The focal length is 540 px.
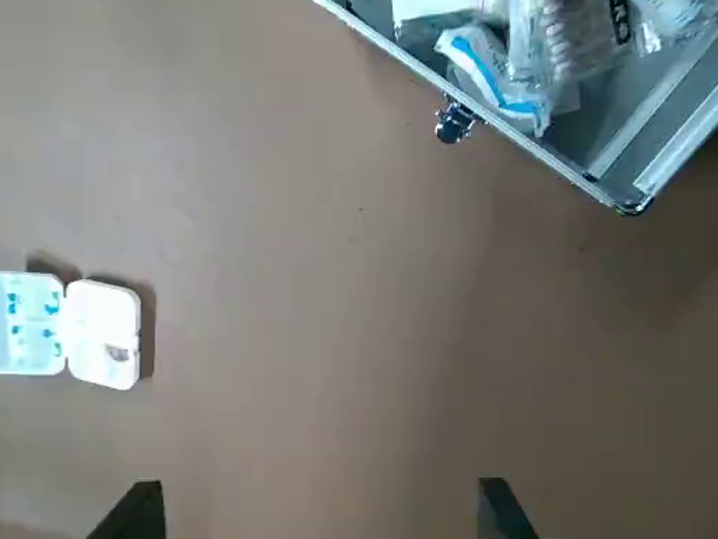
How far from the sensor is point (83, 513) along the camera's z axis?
0.63 meters

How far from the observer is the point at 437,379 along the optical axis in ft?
1.68

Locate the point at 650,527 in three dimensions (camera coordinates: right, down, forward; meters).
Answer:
(0.288, 0.254, 0.520)

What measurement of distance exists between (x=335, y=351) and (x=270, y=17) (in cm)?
29.8

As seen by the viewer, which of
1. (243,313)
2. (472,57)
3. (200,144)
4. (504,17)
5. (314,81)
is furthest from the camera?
(243,313)

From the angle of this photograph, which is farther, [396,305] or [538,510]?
[538,510]

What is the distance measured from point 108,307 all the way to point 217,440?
180 mm

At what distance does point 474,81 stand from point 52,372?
502 mm

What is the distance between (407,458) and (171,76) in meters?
0.42

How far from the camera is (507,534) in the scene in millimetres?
107

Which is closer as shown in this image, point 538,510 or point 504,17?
point 504,17

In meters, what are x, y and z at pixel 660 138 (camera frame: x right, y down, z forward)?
(0.191, -0.083, 0.346)

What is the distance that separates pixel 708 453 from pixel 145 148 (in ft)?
1.93

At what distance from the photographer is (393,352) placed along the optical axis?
0.51 m

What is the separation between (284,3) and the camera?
444 mm

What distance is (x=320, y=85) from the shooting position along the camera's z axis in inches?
18.00

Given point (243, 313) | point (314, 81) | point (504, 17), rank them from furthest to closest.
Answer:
1. point (243, 313)
2. point (314, 81)
3. point (504, 17)

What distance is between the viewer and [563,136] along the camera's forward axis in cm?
43.3

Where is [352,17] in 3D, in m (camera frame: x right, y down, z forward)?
(-0.004, -0.153, 0.335)

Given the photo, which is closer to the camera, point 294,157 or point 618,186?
point 618,186

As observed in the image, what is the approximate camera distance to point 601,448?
50.6 cm

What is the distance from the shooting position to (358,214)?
48.2cm

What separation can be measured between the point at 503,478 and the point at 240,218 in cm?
36.1
